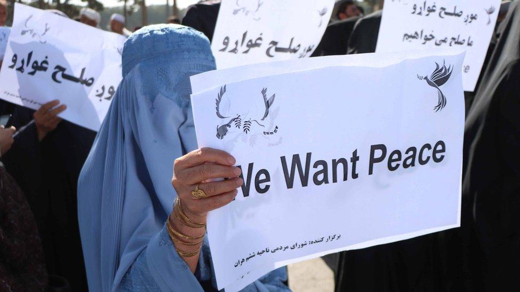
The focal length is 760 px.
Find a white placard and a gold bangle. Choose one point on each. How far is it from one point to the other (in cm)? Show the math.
White placard: at (326, 152), depth ≈ 118.3 cm
Gold bangle: at (181, 241), depth ≈ 118.1 cm
Offset across the image ≈ 26.4 cm
Depth offset = 118.3 − 118.1 = 0.2 cm
Distance = √(offset across the image² + depth offset²) = √(26.4² + 0.2²) = 26.4 cm
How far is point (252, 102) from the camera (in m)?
1.125
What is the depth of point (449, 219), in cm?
128.5
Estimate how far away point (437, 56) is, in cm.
123.6
